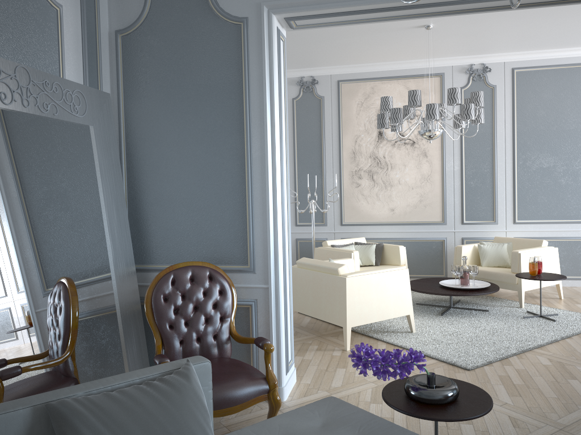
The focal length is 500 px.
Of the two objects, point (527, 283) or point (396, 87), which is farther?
point (396, 87)

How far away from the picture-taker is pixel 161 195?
297 centimetres

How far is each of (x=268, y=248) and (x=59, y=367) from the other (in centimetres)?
119

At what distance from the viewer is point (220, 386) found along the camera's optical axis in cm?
231

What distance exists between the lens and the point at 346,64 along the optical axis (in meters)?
6.22

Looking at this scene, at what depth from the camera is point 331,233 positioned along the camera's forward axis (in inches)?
254

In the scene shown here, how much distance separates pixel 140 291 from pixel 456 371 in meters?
2.07

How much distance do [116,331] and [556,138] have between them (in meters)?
5.33

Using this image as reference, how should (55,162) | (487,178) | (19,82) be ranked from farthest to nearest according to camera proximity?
1. (487,178)
2. (55,162)
3. (19,82)

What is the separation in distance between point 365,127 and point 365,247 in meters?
1.56

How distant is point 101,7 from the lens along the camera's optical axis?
2920mm

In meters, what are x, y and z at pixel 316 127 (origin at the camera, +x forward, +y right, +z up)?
(6.43, 0.34, 1.04)

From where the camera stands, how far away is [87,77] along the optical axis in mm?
2755

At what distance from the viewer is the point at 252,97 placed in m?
2.83

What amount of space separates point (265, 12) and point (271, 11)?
32 mm

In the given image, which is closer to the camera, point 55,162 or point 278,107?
point 55,162

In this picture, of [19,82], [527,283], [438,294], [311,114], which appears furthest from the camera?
[311,114]

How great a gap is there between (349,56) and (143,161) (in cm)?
358

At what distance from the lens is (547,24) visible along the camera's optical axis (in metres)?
4.85

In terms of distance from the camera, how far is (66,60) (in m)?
2.60

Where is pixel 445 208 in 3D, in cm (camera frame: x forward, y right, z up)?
(613, 188, 1)

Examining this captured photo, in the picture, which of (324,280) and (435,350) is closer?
(435,350)

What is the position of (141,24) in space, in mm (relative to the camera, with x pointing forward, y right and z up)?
(2958, -876, 1088)
